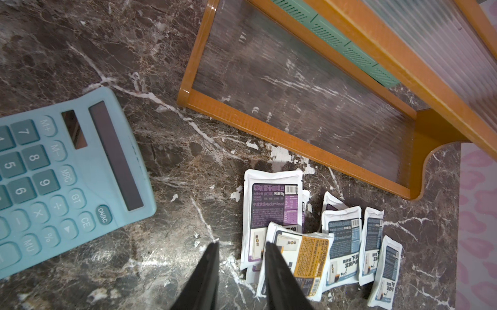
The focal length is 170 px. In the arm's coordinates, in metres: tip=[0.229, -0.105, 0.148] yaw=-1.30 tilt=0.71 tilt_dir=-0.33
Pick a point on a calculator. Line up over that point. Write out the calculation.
Calculator: pixel (67, 175)
Going straight down, the gripper lands at: (195, 207)
Error right in the picture ≈ -0.114 m
Error up in the picture ≈ 0.040 m
Picture right, in the arm's axes = (cos(yaw), sin(yaw)) = (cos(-1.30), sin(-1.30)) = (0.267, -0.964)
Picture up, in the arm's axes = (-sin(yaw), cos(yaw)) = (0.964, 0.267)
Move = error right × picture right + error up × picture up = -0.114 × (0.267, -0.964) + 0.040 × (0.964, 0.267) = (0.008, 0.121) m
Goal = tip + move = (0.229, -0.105) + (0.008, 0.121) = (0.237, 0.016) m
Distance to move = √(0.008² + 0.121²) = 0.121 m
Lined up to begin with (within 0.02 m)? 0.121 ≥ 0.02, so no
